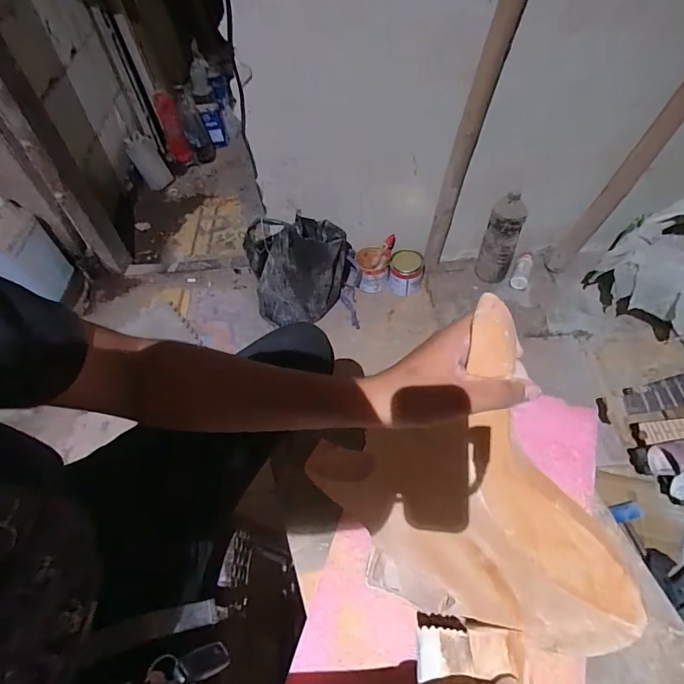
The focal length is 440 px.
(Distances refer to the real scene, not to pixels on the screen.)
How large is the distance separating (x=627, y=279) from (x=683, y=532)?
61.9cm

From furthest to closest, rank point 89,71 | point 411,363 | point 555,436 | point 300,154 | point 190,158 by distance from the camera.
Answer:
point 190,158 → point 89,71 → point 300,154 → point 555,436 → point 411,363

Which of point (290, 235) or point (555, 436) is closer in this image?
point (555, 436)

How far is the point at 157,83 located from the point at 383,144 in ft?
3.637

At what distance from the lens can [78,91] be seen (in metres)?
1.393

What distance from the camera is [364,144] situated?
3.803 ft

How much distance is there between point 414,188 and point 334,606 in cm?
104.9

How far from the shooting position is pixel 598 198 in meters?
1.304

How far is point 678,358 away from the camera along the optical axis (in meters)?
1.210

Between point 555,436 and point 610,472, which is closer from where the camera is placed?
point 555,436

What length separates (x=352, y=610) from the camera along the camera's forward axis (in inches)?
22.70

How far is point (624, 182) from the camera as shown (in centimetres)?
126.1

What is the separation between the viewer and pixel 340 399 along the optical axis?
355 millimetres

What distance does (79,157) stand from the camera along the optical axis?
1434 mm

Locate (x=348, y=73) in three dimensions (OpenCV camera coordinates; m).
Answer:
(0.015, -0.603, 0.990)

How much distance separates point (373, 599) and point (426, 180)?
103.0 cm

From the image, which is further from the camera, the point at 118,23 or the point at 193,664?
the point at 118,23

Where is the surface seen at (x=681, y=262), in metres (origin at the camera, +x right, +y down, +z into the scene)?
(0.814, -0.190, 1.057)

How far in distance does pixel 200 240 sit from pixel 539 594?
1.535 meters

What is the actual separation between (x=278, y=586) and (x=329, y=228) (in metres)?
0.879

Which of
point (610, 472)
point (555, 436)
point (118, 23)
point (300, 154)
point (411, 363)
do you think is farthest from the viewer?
point (118, 23)

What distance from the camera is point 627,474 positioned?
1.038 meters

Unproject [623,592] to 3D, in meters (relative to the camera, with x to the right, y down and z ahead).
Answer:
(0.255, 0.227, 0.399)
